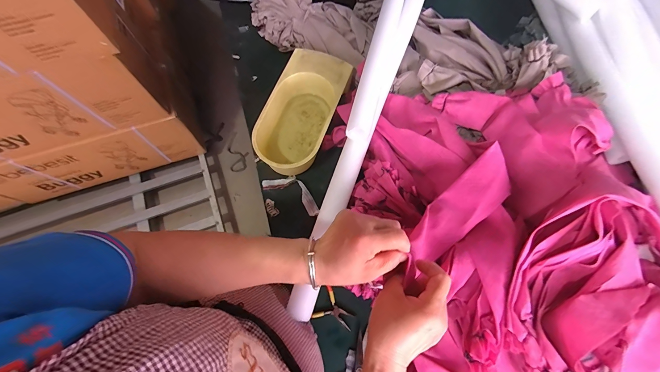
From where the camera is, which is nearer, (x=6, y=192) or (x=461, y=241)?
(x=461, y=241)

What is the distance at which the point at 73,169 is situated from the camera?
1.047m

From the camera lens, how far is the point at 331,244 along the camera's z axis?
329 mm

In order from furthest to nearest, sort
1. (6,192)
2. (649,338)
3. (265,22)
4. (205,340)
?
1. (6,192)
2. (265,22)
3. (649,338)
4. (205,340)

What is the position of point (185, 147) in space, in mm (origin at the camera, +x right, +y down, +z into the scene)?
(-593, -159, 1162)

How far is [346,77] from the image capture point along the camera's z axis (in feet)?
2.089

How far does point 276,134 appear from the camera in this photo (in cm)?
67.7

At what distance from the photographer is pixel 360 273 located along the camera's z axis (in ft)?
1.057

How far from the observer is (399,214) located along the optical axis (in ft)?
1.628

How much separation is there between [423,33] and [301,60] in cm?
28.6

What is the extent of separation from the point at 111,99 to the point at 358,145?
79.3 centimetres

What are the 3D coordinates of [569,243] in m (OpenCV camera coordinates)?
(0.349, 0.083, 0.411)

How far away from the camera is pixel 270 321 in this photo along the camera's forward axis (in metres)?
0.412

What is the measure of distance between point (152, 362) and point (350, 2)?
0.921 meters

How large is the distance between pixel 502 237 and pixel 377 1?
62.2cm

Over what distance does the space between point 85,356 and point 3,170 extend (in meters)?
1.205

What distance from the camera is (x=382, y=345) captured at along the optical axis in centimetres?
30.3

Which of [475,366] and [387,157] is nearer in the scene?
[475,366]

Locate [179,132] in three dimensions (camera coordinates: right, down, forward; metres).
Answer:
(-0.572, -0.203, 1.074)

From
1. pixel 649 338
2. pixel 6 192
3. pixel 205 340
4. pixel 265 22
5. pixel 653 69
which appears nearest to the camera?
pixel 205 340

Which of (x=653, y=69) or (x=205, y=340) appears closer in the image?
(x=205, y=340)

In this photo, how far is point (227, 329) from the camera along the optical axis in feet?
0.842

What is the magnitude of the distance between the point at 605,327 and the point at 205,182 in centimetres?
124.1
